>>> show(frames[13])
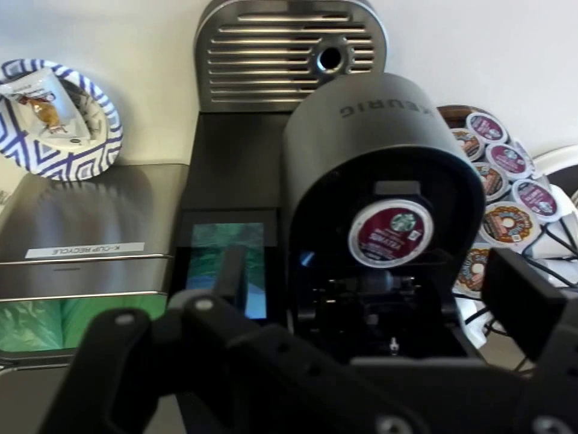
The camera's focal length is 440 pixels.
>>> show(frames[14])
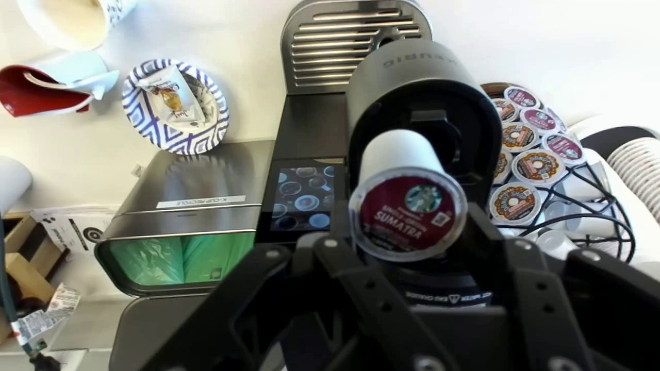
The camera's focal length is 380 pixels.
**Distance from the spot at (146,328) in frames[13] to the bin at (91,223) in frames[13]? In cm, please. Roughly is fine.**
43 centimetres

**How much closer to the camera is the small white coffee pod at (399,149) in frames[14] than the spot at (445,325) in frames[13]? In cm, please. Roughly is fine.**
13 centimetres

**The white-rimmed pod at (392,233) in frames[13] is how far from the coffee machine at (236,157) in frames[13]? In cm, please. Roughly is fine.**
21 centimetres

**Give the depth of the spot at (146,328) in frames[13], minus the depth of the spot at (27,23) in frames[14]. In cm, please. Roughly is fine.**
-41 centimetres

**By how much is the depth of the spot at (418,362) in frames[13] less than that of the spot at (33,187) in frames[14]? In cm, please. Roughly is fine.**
59 centimetres

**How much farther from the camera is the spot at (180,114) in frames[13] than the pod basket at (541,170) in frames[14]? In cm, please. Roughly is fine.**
13 centimetres

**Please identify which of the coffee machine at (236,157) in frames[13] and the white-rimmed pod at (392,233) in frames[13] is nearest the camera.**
the white-rimmed pod

